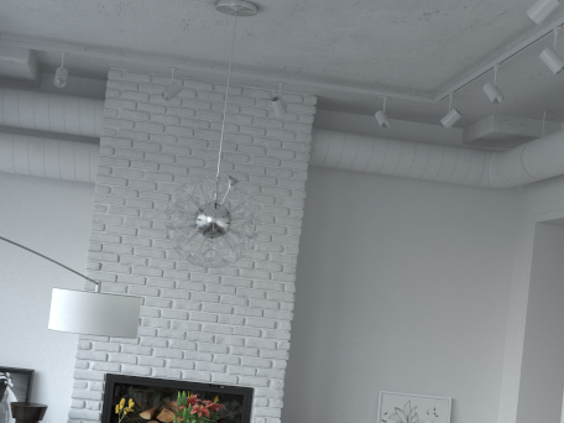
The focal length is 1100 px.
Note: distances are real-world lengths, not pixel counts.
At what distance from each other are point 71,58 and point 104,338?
2.17 metres

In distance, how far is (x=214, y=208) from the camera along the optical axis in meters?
6.14

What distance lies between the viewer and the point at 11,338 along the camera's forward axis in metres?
8.97

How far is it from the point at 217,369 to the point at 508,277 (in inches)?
109

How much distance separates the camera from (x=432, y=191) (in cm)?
955

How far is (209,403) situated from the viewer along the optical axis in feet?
20.4

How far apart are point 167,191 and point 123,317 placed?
11.5ft

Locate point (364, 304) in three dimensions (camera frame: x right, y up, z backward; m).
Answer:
(0.71, -0.80, -9.39)

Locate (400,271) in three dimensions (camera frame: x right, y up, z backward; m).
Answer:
(1.02, -0.52, -9.45)

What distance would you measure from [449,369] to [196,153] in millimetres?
2905

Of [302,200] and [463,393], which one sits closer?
[302,200]

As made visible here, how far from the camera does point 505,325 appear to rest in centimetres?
955

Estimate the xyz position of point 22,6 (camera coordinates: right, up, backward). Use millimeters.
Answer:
(-1656, 1306, -7071)

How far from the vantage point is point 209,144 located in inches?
343

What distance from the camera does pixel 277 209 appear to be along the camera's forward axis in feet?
28.7

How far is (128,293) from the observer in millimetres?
8548

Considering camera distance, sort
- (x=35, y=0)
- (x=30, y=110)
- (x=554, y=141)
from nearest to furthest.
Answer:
(x=35, y=0), (x=554, y=141), (x=30, y=110)

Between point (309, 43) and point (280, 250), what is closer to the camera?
point (309, 43)

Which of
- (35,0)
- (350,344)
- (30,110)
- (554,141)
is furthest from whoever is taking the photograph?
(350,344)

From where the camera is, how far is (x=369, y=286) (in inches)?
370

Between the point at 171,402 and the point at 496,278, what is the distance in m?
3.07

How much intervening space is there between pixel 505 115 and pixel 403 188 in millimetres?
1147

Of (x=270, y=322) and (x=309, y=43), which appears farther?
(x=270, y=322)
